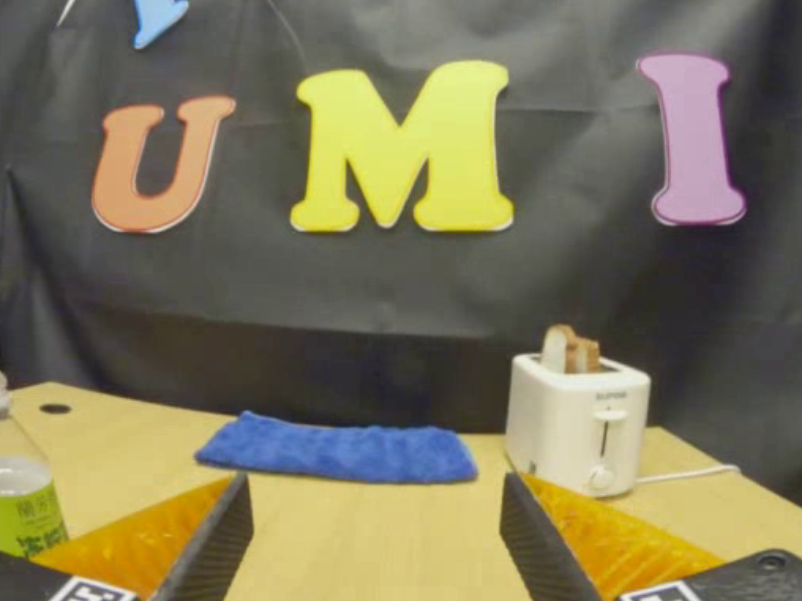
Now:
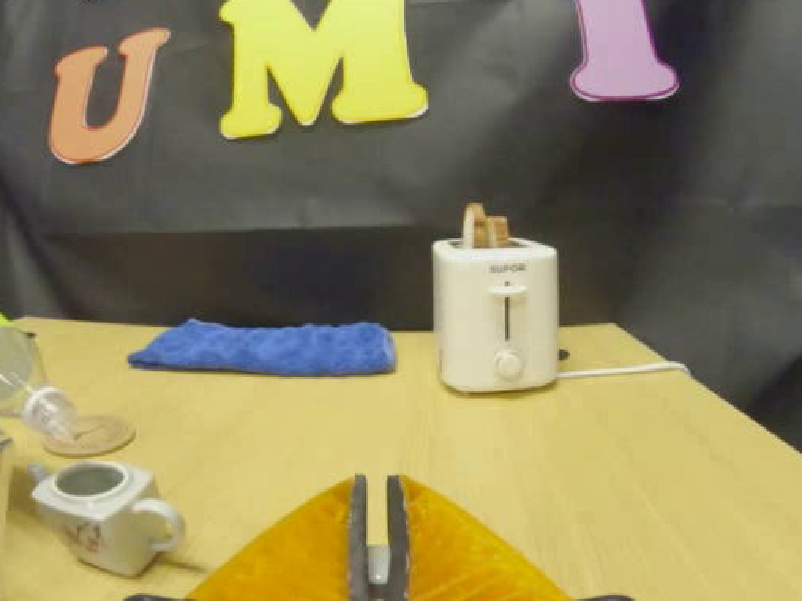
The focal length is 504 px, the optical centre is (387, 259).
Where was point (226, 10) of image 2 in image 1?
[304, 89]
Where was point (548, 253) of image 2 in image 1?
[642, 379]
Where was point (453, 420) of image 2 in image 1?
hidden
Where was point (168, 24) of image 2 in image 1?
[234, 93]
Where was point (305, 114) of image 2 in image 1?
[385, 215]
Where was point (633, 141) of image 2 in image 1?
[699, 261]
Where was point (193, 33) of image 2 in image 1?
[262, 108]
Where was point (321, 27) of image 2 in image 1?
[407, 124]
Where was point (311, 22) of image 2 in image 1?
[397, 117]
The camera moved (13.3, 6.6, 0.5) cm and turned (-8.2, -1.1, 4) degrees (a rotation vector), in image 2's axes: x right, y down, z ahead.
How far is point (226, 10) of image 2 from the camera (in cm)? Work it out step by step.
Match in image 1: (304, 89)
Lens distortion: too large to triangulate
Depth ≈ 79.6 cm
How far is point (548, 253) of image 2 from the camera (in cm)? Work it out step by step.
Match in image 1: (642, 379)
Lens distortion: too large to triangulate
Depth ≈ 49.1 cm
